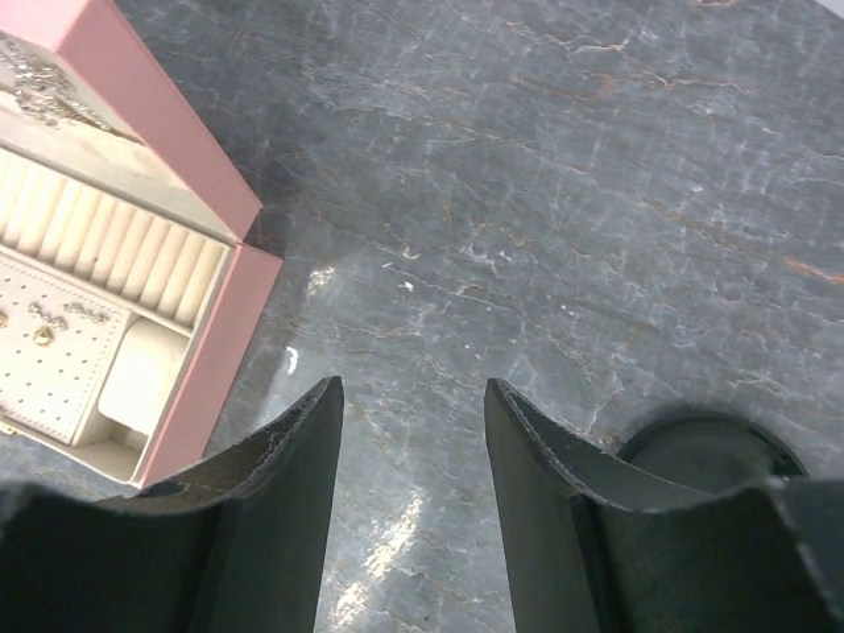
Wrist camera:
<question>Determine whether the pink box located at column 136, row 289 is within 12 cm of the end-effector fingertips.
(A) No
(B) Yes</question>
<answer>A</answer>
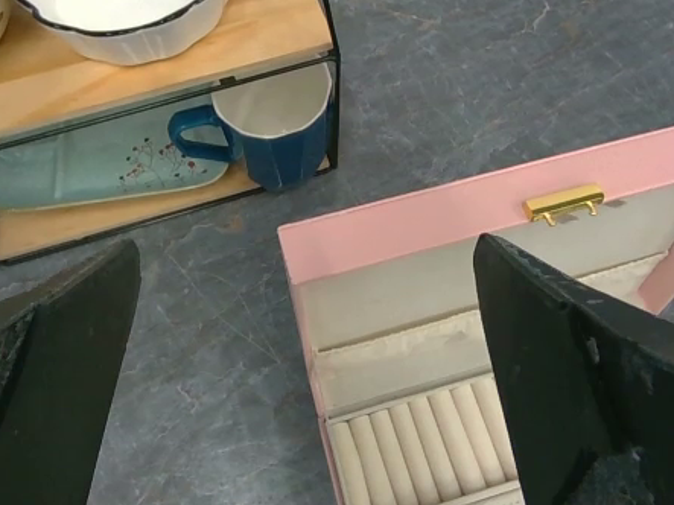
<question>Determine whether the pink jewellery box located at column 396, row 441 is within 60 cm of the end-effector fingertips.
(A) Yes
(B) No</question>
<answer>A</answer>
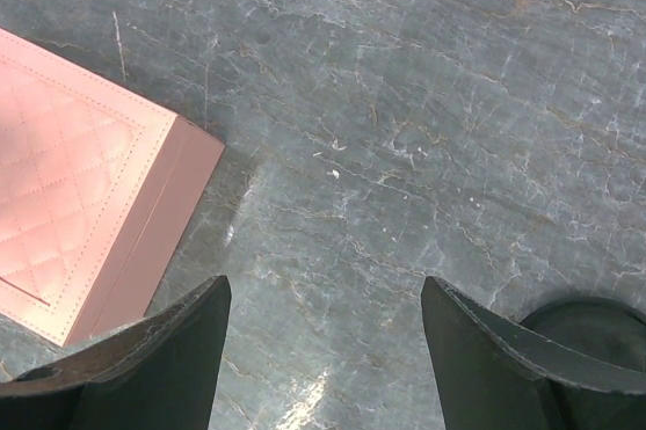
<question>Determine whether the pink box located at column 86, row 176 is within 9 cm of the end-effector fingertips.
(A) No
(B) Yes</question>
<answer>A</answer>
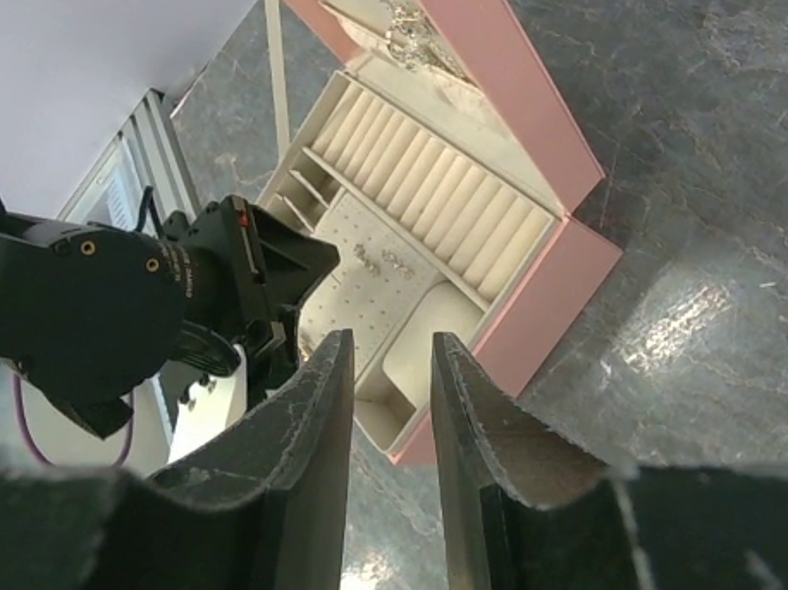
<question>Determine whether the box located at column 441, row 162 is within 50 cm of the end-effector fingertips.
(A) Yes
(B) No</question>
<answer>A</answer>
